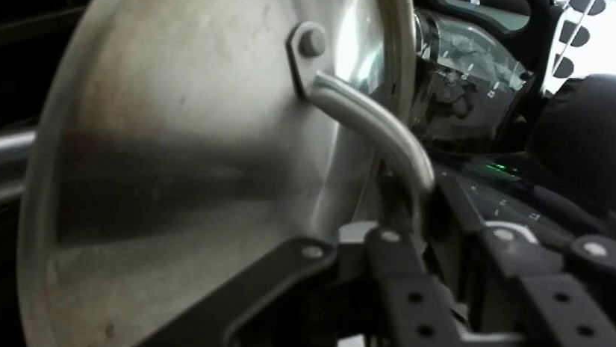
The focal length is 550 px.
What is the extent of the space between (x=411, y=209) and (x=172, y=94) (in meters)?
0.076

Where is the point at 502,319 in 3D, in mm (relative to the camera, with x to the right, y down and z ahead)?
(39, 29, 111)

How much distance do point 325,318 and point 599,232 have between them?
0.296 meters

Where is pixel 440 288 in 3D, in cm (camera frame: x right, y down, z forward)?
(2.5, 2.1, 10.2)

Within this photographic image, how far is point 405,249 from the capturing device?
0.401 feet

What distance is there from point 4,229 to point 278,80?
0.679ft

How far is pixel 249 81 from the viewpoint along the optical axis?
0.555ft

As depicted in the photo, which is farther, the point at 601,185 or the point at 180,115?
the point at 601,185

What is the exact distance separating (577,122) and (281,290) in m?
0.339

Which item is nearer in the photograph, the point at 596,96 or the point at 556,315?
the point at 556,315

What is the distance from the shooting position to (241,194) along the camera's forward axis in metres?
0.183

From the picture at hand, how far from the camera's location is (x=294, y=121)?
18.8 cm

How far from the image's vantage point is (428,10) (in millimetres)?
449

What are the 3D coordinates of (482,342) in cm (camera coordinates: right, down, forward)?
(3.0, 2.9, 9.6)

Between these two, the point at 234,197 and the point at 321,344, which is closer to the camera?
the point at 321,344

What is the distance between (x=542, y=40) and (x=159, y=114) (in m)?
0.351

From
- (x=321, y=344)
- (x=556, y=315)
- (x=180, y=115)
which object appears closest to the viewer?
(x=556, y=315)

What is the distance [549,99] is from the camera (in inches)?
15.87

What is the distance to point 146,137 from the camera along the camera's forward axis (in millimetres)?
149

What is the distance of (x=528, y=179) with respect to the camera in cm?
38.5

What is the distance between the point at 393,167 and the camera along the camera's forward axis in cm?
16.6

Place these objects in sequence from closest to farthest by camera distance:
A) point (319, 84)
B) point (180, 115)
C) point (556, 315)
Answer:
1. point (556, 315)
2. point (180, 115)
3. point (319, 84)

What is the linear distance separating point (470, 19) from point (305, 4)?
0.987ft
